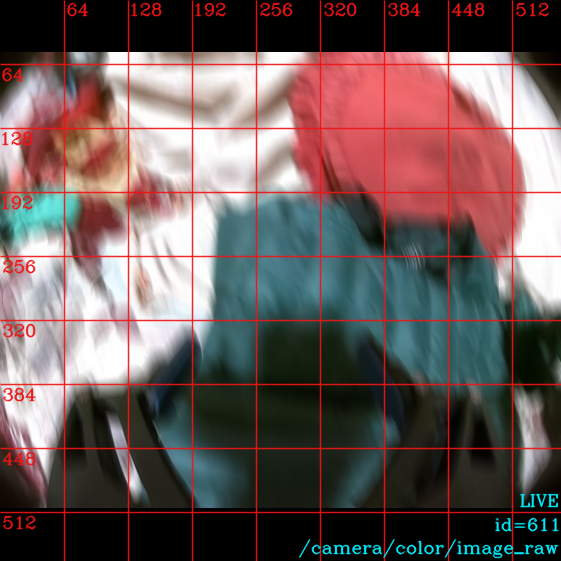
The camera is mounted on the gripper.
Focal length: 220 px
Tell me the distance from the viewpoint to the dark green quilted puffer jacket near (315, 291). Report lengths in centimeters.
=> ~18.8cm
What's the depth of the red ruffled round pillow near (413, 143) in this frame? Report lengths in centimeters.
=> ~17.0cm
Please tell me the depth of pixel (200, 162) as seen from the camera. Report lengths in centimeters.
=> ~25.8cm
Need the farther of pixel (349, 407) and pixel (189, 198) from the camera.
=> Pixel (189, 198)
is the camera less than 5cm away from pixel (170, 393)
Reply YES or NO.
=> NO
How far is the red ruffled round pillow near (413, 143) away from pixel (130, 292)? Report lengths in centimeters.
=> ~35.3cm
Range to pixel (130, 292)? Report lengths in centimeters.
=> ~19.3cm
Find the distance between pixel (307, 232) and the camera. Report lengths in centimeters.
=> ~22.7cm
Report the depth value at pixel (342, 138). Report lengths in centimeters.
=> ~19.4cm
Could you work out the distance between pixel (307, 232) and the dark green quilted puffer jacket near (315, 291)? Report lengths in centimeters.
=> ~7.2cm
